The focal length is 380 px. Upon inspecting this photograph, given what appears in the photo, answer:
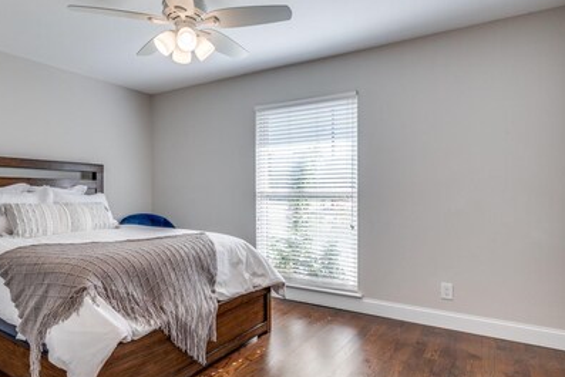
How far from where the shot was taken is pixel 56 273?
5.62 feet

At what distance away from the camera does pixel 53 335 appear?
1.57 m

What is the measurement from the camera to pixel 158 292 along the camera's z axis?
6.65 feet

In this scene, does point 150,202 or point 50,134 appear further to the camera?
point 150,202

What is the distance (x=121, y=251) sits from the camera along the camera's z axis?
2.08 m

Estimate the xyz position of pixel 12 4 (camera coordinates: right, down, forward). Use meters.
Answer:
(-1.94, -1.31, 2.52)

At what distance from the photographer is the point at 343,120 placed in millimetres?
3753

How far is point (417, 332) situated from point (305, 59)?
2.69 m

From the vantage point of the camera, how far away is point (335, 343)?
9.41ft

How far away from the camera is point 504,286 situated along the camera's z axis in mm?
3109

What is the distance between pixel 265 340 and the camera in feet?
9.49

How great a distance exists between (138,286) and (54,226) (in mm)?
1504

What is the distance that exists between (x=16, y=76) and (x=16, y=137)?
0.60m

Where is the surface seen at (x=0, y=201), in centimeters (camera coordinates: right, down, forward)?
(-231, 11, 284)

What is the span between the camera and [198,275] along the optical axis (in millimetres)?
2330

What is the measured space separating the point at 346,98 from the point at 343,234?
130 cm

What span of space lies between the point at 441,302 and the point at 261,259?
1598 millimetres

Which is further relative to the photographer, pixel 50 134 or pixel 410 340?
pixel 50 134

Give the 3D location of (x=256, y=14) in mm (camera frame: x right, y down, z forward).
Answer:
(-159, -988, 2170)

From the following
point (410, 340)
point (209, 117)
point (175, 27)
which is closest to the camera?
point (175, 27)

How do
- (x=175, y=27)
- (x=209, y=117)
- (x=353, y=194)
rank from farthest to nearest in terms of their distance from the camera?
(x=209, y=117)
(x=353, y=194)
(x=175, y=27)

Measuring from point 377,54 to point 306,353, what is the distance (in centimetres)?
265

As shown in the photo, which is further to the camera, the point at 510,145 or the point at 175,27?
the point at 510,145
